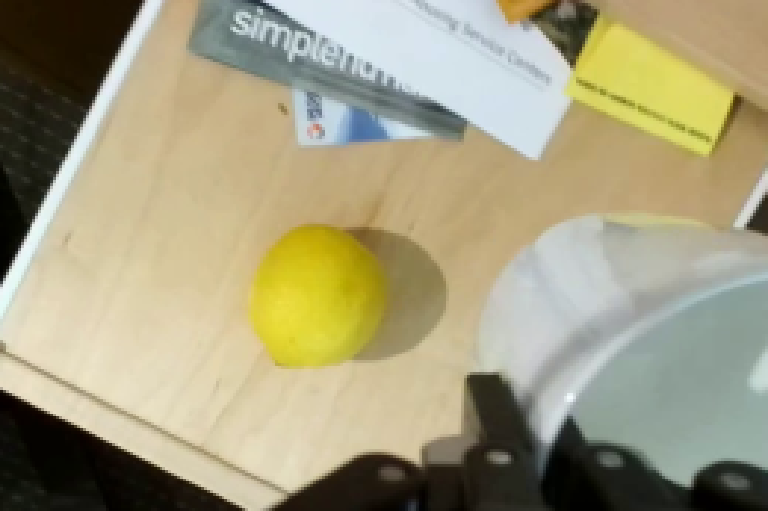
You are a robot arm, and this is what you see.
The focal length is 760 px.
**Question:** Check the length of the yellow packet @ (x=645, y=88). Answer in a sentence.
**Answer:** At full length, the yellow packet @ (x=645, y=88) measures close to 8.9 cm.

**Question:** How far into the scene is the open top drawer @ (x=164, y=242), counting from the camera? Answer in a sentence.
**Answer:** The distance from the camera to the open top drawer @ (x=164, y=242) is 41.6 cm.

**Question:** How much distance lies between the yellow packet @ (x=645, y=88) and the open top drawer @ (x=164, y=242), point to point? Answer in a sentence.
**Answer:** Going straight from the yellow packet @ (x=645, y=88) to the open top drawer @ (x=164, y=242) covers 27.4 cm.

